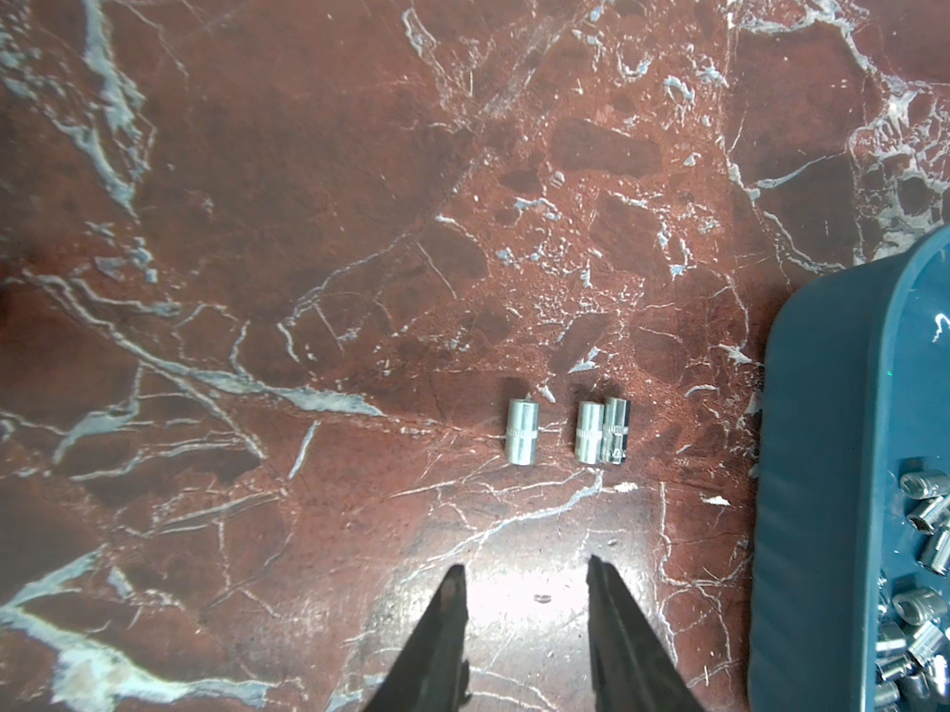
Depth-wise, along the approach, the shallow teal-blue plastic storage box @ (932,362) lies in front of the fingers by 13.5 cm.
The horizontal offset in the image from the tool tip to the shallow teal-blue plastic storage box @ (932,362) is 22.6 cm right.
